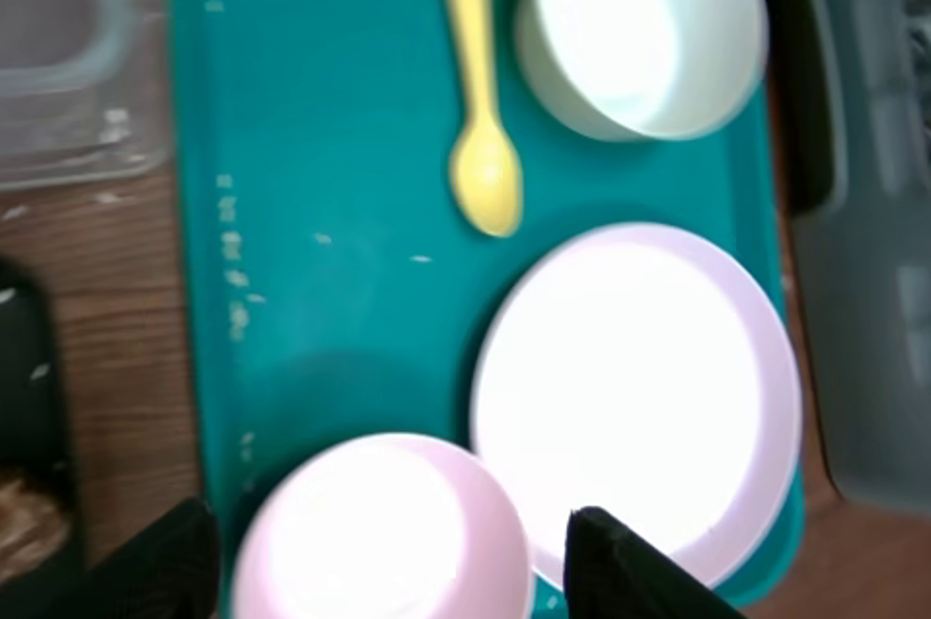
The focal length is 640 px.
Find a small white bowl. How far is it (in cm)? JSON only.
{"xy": [382, 571], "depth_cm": 27.8}
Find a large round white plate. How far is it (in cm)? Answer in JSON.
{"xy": [637, 390], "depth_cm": 32.6}
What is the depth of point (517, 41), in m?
0.310
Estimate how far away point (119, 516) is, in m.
0.263
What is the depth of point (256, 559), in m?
0.238
